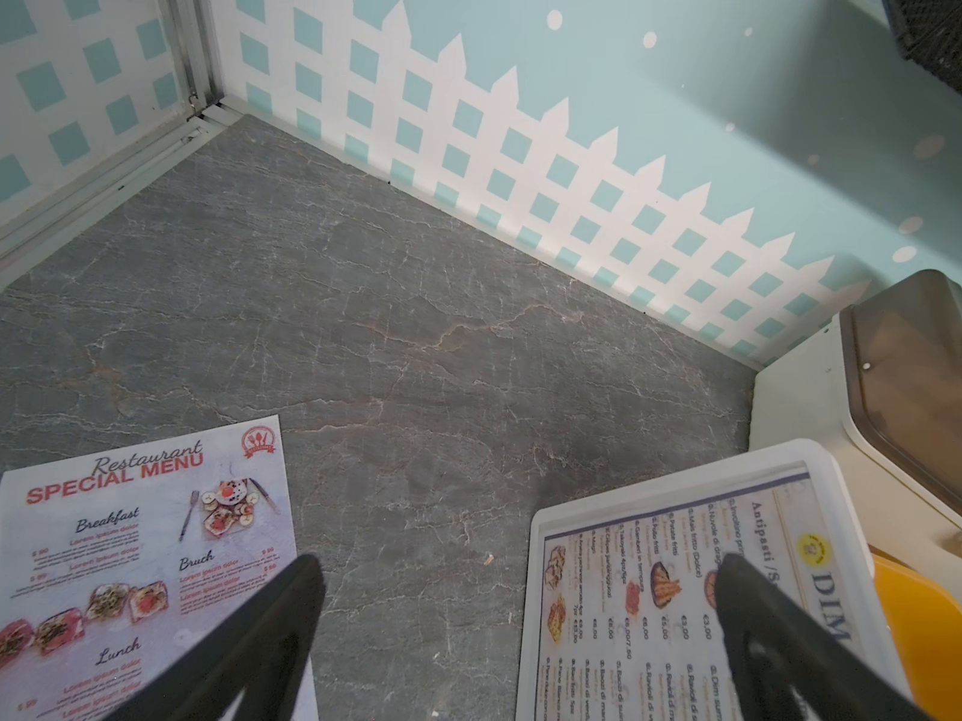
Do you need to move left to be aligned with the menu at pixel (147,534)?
Yes.
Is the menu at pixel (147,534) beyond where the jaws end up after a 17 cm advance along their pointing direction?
No.
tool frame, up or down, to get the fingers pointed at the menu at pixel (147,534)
Down.
